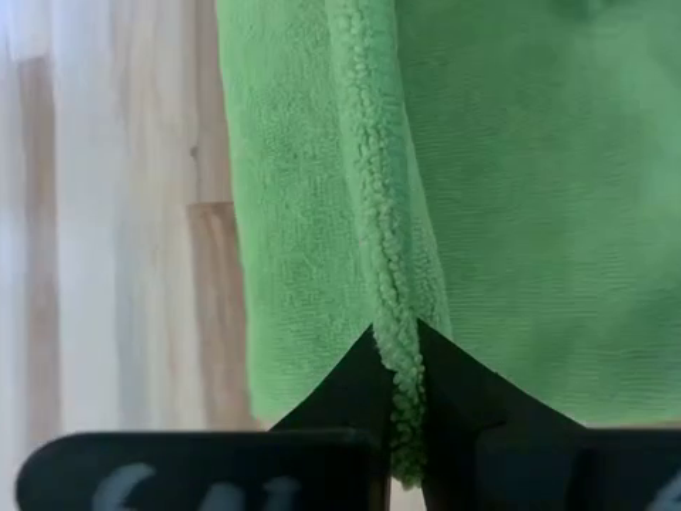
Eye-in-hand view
Prompt: Can you see whether the surface at 298,112 or the surface at 187,403 is farther from the camera?
Response: the surface at 187,403

Prompt: Q: distance between the surface at 643,233 and the surface at 290,74?
Response: About 12.7 centimetres, straight-line.

Prompt: Nearer to camera: the surface at 643,233, or the surface at 290,74?
Response: The surface at 643,233, I think.

